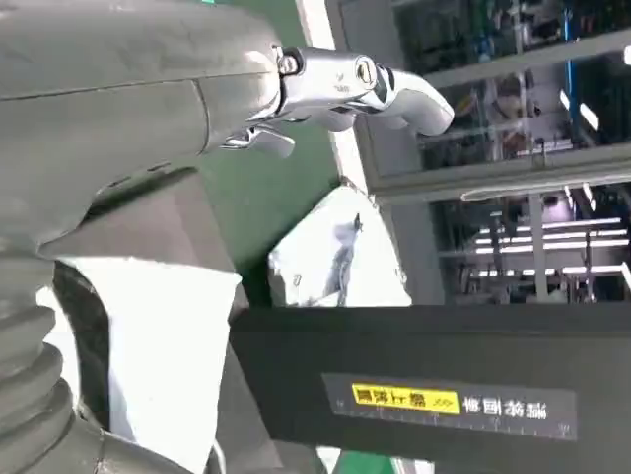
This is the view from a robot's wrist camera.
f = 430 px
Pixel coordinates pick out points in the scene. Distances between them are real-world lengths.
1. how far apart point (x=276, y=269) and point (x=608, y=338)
Roughly 355 mm in a straight line.
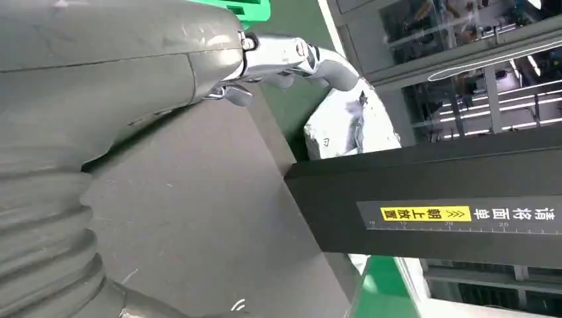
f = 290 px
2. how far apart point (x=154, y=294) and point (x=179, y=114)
Roughly 172 mm in a straight line.
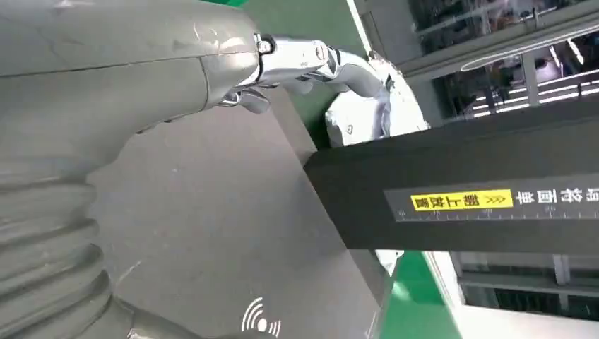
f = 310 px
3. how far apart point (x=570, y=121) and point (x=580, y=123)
Roughly 6 mm in a straight line.
